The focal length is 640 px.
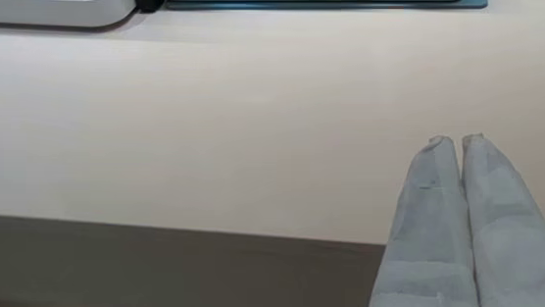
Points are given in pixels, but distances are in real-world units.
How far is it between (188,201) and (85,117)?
136mm

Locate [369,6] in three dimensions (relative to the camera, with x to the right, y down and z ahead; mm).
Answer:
(90, -137, 601)

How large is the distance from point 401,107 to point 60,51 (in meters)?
0.30

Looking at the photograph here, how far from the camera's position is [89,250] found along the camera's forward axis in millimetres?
447

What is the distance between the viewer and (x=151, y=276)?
1.473 ft

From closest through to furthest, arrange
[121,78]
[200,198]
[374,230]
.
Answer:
[374,230], [200,198], [121,78]

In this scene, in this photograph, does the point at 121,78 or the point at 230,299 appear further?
the point at 121,78

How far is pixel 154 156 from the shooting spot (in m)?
0.47

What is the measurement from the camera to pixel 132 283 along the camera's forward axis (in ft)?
1.52

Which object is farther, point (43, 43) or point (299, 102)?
point (43, 43)

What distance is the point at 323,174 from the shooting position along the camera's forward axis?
0.42 metres

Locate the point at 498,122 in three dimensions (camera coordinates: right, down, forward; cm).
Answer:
(16.2, -2.3, 44.4)

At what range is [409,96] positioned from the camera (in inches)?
18.97

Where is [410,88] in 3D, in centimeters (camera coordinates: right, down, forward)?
(10.6, -5.0, 49.1)

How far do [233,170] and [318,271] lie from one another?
0.09 m

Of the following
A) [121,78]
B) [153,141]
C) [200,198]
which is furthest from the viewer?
[121,78]

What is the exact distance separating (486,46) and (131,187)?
30.4 cm

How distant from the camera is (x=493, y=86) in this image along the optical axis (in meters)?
0.48

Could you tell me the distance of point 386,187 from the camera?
1.332 ft

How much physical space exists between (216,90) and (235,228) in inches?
6.17

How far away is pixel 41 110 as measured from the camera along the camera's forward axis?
1.736 feet
